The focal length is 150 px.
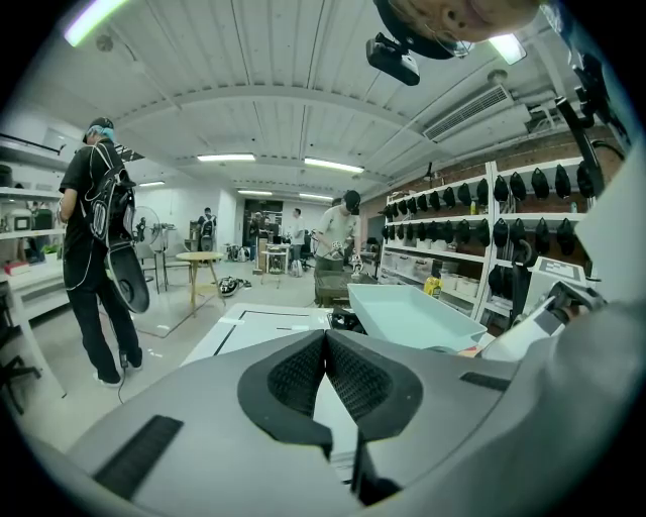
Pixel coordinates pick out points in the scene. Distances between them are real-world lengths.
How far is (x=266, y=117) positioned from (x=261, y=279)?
3.323 m

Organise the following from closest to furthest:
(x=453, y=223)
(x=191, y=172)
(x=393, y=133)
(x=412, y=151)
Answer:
1. (x=453, y=223)
2. (x=393, y=133)
3. (x=412, y=151)
4. (x=191, y=172)

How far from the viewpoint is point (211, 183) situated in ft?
13.750

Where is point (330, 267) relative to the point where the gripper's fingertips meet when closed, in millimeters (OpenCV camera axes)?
(89, 93, 1803)

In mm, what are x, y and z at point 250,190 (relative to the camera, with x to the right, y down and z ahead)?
(-2637, -2391, 5040)

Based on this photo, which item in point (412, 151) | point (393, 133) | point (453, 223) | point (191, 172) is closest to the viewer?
point (453, 223)

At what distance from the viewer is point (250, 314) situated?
44.2 centimetres

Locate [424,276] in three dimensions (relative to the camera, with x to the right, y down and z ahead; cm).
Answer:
(144.7, 29.6, 193.0)

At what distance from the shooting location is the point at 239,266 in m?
4.466

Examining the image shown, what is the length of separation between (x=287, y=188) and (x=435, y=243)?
15.936ft

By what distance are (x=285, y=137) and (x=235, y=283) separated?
10.142ft

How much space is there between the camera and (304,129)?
94.27 inches

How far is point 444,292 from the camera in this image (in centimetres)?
170.3

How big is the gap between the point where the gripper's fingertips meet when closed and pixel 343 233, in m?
1.737

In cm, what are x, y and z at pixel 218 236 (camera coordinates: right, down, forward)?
(-364.1, -65.4, 470.6)

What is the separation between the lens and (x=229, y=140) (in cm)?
258.8

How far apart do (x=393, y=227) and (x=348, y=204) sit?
5.523ft

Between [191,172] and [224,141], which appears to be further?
[191,172]

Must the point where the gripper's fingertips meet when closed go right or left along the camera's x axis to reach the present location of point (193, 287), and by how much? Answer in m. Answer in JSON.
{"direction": "left", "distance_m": 1.736}

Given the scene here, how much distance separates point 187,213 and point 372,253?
20.274ft

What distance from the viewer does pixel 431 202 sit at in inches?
73.36

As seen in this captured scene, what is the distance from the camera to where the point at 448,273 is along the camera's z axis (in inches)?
71.15

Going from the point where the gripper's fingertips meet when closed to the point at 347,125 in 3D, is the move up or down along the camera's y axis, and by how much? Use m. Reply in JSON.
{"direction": "up", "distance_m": 2.346}

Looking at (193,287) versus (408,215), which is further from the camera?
(408,215)

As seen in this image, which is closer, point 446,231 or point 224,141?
point 446,231

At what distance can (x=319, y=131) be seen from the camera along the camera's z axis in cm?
244.1

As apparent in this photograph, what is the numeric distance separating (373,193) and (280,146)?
3160mm
